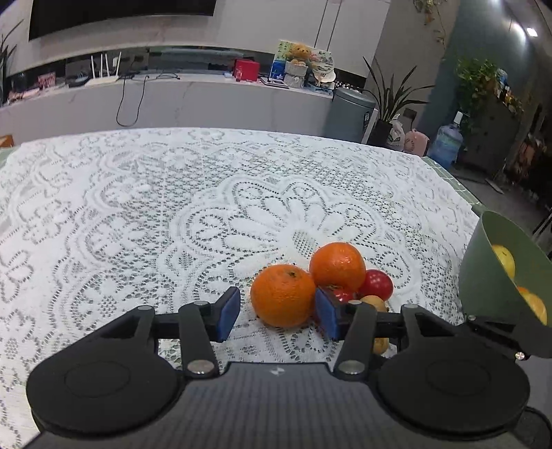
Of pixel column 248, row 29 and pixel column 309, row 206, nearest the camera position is pixel column 309, row 206.
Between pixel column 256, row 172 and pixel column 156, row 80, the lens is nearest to pixel column 256, row 172.
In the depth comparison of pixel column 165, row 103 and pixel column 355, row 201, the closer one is pixel column 355, row 201.
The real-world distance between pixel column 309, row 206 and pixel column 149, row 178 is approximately 19.4 cm.
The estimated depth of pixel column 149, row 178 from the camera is 27.4 cm.
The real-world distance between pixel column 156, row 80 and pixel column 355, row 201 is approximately 130.4 cm.
